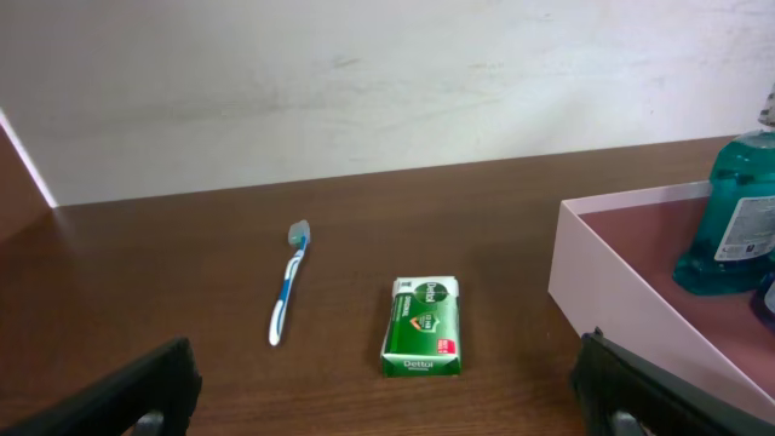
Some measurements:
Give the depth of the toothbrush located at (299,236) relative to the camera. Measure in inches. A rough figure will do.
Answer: 18 inches, roughly.
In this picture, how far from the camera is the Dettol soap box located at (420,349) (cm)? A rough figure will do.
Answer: 28 centimeters.
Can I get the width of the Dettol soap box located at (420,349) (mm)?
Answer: Somewhere near 53 millimeters.
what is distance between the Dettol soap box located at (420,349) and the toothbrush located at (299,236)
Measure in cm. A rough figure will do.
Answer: ~23 centimeters
